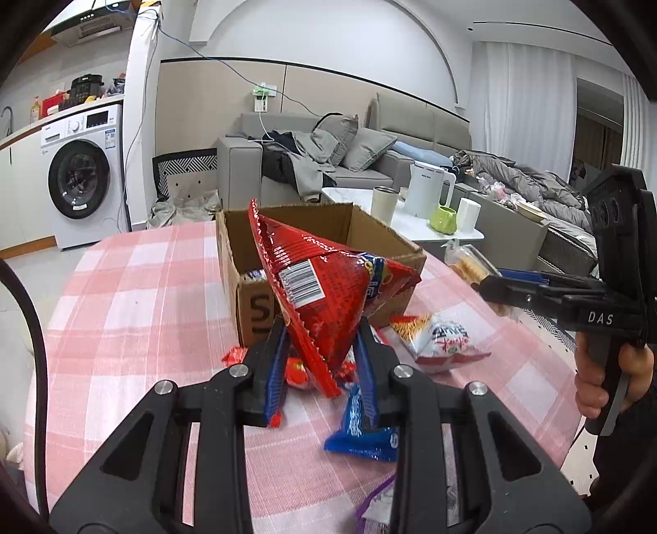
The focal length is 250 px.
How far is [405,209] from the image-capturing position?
133.1cm

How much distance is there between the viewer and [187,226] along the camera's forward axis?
1.948ft

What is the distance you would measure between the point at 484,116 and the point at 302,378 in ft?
16.319

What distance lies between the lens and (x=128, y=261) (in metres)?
0.430

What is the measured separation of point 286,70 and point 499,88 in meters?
3.590

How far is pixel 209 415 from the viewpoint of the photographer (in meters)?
0.054

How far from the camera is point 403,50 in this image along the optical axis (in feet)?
8.907

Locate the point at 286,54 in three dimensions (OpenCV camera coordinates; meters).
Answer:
(-0.424, -2.433, 2.279)

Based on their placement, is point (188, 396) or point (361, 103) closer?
point (188, 396)

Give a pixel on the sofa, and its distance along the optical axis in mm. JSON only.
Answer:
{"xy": [395, 166], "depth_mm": 2291}

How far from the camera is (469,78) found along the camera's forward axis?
326.3 cm

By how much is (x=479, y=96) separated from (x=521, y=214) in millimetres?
3789

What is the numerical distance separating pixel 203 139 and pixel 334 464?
294.9cm

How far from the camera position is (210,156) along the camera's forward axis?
2.346 metres

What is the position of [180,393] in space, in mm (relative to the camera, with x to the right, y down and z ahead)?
(-47, 45, 65)

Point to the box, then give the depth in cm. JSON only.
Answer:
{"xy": [246, 284], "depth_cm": 23.3}

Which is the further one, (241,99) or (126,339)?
(241,99)

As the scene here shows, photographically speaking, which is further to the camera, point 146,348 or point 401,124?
point 401,124

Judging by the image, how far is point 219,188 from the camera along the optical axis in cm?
208.1
